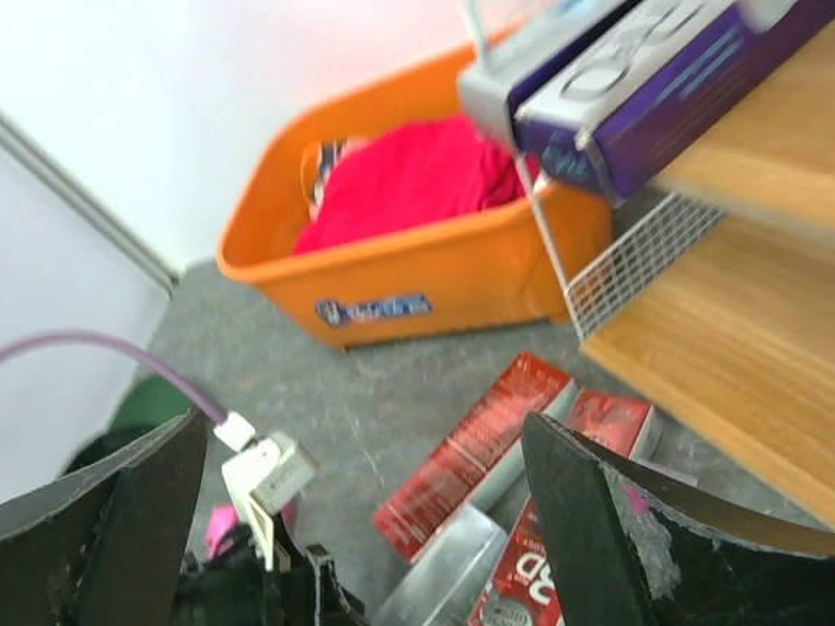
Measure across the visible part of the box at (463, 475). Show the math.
Actual size: about 19.3 cm
Endpoints: (396, 550), (559, 371)
Size in pixels = sqrt((559 - 396)^2 + (550 - 371)^2) = 242 px
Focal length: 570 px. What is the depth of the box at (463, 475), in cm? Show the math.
Depth = focal length * actual size / size in pixels = 570 * 19.3 / 242 = 45.5 cm
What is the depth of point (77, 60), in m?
0.697
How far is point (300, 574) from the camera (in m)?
0.328
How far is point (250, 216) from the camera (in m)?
0.640
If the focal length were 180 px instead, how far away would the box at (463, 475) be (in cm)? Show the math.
Depth = focal length * actual size / size in pixels = 180 * 19.3 / 242 = 14.4 cm
